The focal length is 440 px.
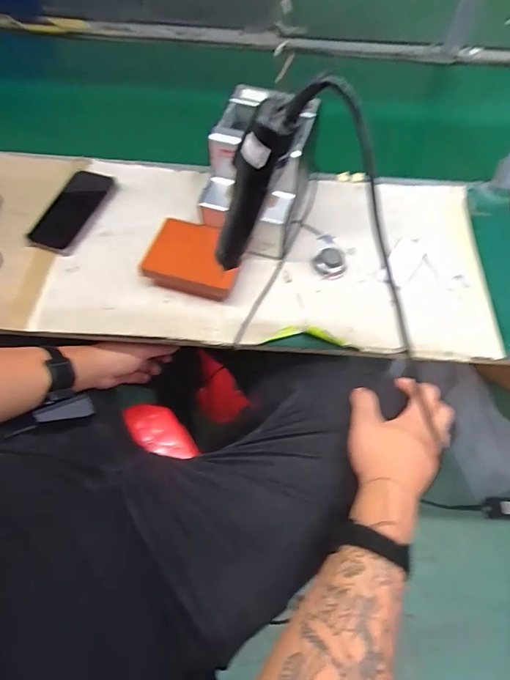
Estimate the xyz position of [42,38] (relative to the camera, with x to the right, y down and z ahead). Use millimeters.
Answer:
(-537, -763, 1108)

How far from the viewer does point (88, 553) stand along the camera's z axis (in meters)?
0.445

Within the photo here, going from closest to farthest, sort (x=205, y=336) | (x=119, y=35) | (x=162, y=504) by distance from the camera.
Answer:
(x=162, y=504) < (x=205, y=336) < (x=119, y=35)

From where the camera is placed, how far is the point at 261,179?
350 mm

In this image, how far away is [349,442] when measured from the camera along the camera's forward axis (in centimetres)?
45.7

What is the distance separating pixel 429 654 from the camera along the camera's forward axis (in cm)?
109.7

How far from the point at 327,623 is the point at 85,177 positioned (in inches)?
29.23

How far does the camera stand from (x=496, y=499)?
1208 millimetres

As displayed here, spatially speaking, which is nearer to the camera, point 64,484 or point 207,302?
point 64,484

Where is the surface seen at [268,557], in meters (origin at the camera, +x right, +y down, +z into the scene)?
(0.014, 0.222, 0.446)

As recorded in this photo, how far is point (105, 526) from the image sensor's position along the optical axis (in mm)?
460

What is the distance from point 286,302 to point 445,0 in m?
1.152

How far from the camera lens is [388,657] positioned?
321 millimetres

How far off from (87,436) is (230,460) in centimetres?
19.8

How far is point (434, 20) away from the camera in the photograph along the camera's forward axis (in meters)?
1.216

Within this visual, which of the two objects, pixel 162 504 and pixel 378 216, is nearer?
pixel 162 504

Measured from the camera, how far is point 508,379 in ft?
4.226

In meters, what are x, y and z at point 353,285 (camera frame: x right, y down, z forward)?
(0.145, -0.080, 0.644)

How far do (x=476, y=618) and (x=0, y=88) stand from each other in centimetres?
167.4

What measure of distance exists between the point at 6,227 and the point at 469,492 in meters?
1.270

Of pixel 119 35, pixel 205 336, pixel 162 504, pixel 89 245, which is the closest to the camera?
pixel 162 504

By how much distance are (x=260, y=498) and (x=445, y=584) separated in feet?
3.025

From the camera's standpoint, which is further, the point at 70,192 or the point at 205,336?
the point at 70,192
